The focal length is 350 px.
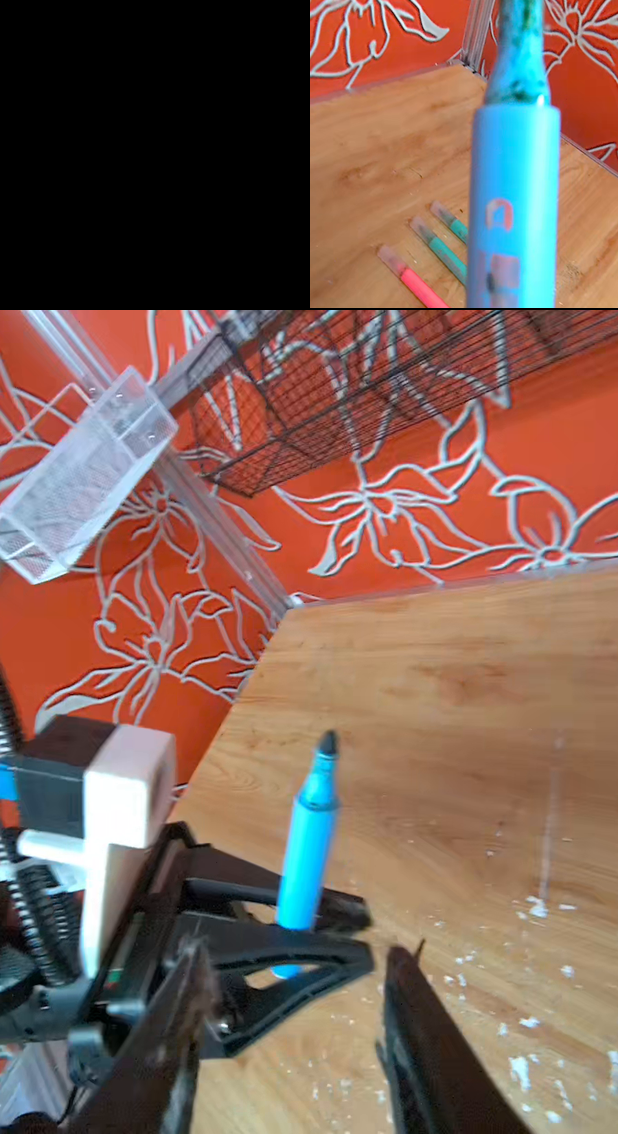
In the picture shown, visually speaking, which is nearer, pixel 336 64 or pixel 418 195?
pixel 418 195

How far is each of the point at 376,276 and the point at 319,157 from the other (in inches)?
7.36

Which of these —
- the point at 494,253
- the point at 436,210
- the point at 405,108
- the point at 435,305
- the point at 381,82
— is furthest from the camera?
the point at 381,82

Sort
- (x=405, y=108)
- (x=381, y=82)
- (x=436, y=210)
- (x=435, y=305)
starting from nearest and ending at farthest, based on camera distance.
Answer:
(x=435, y=305), (x=436, y=210), (x=405, y=108), (x=381, y=82)

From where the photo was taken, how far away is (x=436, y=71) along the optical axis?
0.719 m

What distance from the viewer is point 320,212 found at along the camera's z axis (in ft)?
1.371

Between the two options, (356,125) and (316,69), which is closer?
(356,125)

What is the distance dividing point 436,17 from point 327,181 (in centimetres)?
40.1

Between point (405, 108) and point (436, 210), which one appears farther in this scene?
point (405, 108)

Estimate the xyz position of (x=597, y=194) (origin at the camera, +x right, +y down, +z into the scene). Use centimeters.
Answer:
(21.7, 6.3, 55.3)

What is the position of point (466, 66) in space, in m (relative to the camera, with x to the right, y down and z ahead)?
(0.011, -0.180, 0.831)

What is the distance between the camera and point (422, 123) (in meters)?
0.589

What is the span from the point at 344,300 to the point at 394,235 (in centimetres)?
9.1

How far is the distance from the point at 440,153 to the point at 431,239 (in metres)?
0.161

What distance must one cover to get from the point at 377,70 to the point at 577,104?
388mm

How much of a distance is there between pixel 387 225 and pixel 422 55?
0.410 metres

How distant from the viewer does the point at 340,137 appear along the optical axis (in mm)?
522

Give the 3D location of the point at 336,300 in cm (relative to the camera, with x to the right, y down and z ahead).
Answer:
(-12.4, 13.5, 34.2)

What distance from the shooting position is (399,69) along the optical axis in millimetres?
711

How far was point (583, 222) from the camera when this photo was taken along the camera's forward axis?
19.64 inches

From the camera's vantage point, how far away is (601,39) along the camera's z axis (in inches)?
25.24

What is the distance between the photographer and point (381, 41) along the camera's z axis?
0.651 m

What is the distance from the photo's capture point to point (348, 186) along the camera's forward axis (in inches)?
18.01
